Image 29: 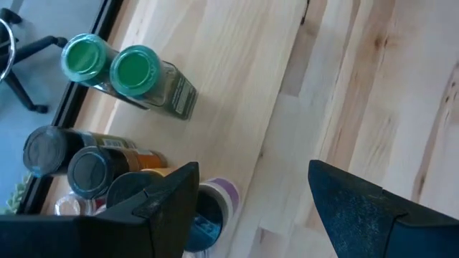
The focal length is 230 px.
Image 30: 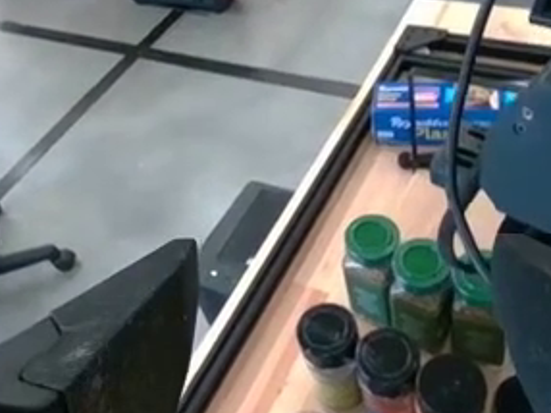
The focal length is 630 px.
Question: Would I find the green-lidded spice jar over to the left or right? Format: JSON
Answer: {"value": "right"}

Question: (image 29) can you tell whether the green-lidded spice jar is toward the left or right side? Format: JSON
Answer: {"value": "left"}

